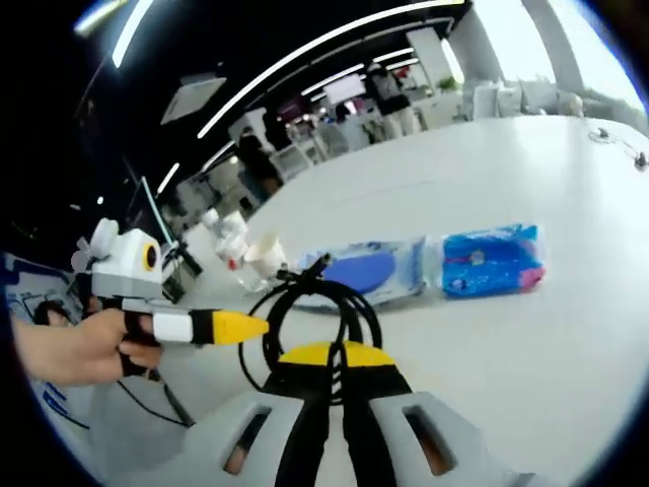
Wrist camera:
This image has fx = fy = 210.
Report the depth value at point column 193, row 393.

Around 23.7cm.

Depth check: which is nearer the camera, point column 330, row 277 or point column 328, row 370?

Point column 328, row 370.

does point column 442, row 97 exceed 520cm in distance from the camera
Answer yes or no.

No.

Point column 193, row 393 to point column 418, row 197, how far?

Around 55.9cm.

From where the camera stands, is point column 187, row 178 or point column 418, row 197 closer?

Point column 418, row 197.

How much distance lies between point column 442, row 97 and point column 330, row 277, point to point?

Around 314.6cm.

